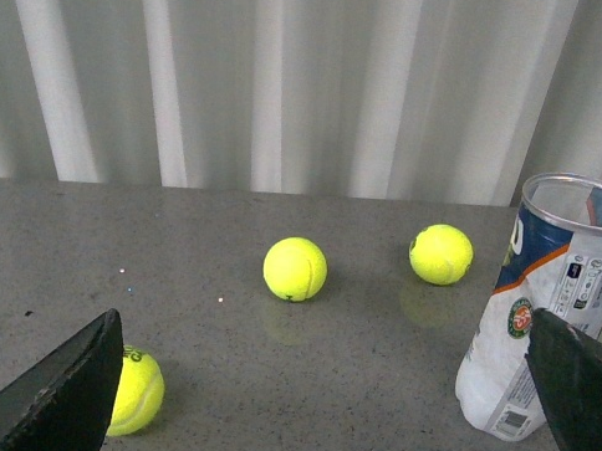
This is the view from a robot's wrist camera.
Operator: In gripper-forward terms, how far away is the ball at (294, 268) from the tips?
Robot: 33.8 cm
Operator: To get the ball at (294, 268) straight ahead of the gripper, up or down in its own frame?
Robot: down
